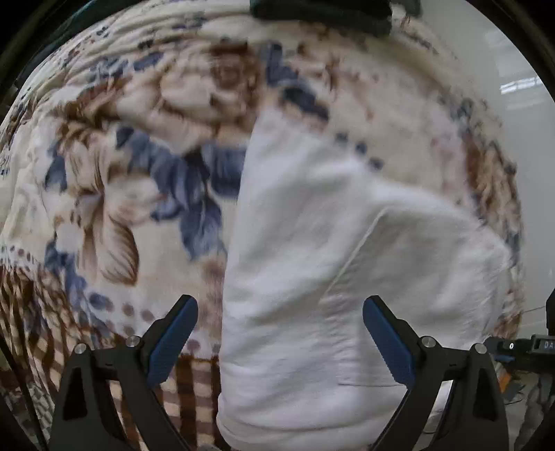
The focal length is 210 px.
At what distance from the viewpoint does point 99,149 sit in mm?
146

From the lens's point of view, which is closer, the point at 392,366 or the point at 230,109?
the point at 392,366

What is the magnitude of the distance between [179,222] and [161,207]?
2.1 centimetres

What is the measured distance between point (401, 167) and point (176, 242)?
21.4 cm

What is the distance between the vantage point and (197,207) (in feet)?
0.524

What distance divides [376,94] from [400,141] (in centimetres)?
6.6

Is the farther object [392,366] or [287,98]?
[287,98]

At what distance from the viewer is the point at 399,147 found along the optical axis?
0.172 meters

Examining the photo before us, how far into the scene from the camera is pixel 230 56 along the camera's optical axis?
0.173 meters

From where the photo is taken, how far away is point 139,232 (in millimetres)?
159

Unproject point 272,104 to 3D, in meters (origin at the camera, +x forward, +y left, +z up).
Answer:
(0.170, 0.001, 0.122)

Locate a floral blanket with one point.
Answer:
(121,173)

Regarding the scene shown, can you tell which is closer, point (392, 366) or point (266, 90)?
point (392, 366)

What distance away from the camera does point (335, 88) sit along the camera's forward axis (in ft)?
0.580

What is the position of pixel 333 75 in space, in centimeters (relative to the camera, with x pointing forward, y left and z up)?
(18.0, -6.7, 17.8)

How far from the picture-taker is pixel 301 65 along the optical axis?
17.9cm

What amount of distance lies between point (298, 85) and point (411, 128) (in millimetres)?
133

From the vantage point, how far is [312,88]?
6.86 inches
